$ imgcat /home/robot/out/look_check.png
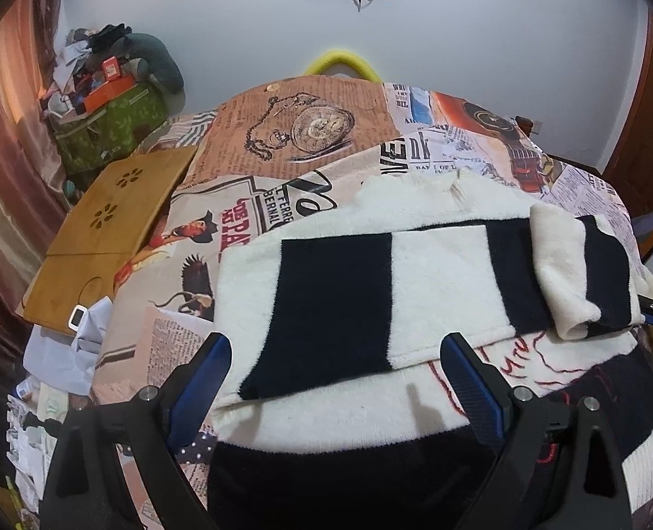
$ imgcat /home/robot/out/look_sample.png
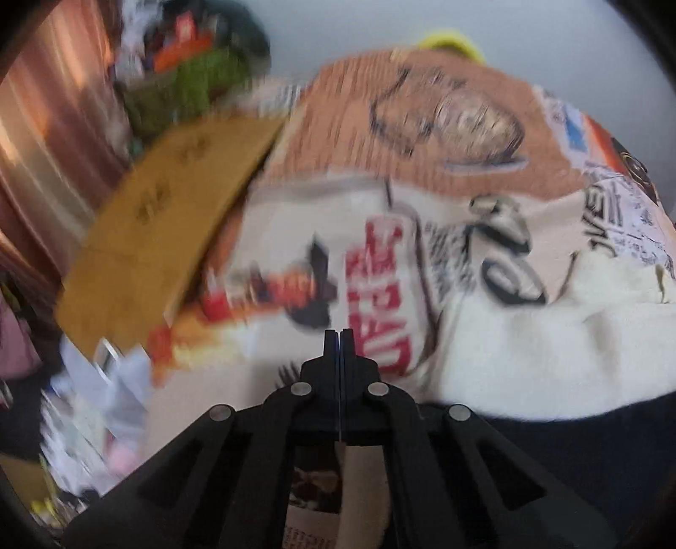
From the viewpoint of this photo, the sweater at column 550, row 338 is 11 cm away.
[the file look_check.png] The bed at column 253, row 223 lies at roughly 35 cm from the camera.
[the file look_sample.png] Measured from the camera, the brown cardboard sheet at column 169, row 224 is 30 cm away.
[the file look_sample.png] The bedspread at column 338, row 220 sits 23 cm from the camera.
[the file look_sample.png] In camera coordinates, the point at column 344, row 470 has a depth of 11 cm.
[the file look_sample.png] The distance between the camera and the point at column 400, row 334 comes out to 16 cm.
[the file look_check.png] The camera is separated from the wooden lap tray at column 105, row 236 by 41 cm.
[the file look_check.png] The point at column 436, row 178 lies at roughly 30 cm from the camera.
